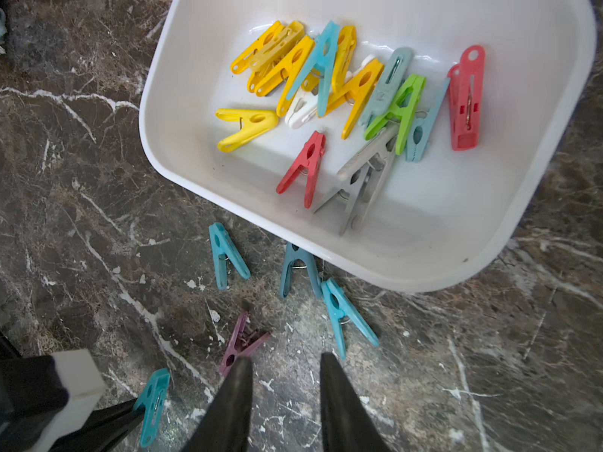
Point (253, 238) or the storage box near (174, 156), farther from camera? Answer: point (253, 238)
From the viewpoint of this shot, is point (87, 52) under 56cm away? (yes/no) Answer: yes
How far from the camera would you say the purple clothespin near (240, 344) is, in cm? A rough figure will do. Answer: about 22cm
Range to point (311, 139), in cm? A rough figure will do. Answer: about 20cm
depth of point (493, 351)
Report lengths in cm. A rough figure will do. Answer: about 18cm
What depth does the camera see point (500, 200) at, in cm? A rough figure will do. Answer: about 13cm
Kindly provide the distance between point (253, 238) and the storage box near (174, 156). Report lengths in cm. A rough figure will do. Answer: about 9cm
